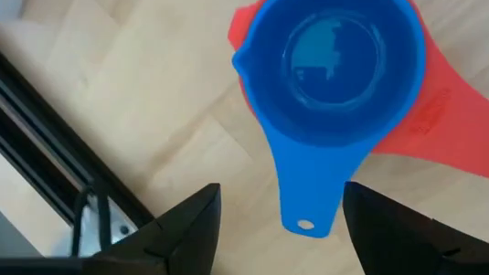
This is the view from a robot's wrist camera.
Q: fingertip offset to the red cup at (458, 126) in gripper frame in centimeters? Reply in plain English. Should be 7.9 cm to the right, 2.0 cm up and 3.0 cm forward.
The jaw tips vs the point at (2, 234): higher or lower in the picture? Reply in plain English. The jaw tips are higher in the picture.
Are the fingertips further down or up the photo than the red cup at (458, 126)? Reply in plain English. The fingertips are further down in the photo.
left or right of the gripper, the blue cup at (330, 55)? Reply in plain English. right
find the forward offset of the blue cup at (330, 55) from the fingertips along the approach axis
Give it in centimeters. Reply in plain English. Around 6.7 cm to go.
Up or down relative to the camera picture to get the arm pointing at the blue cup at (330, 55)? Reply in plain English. It's up.
